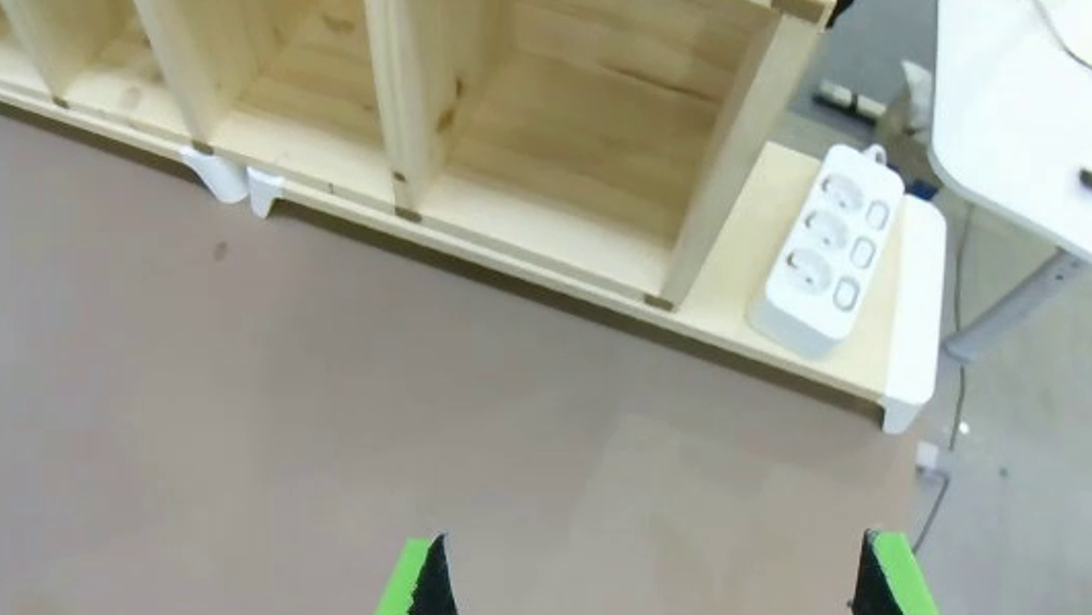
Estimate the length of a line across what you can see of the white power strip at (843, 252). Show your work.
Actual span ≈ 6.9 cm
Edge pixels: (792, 227), (875, 268)
Span in pixels = √((875 - 792)² + (268 - 227)²) = 93 px
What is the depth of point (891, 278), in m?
0.579
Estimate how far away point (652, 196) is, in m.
0.544
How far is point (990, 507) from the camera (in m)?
1.582
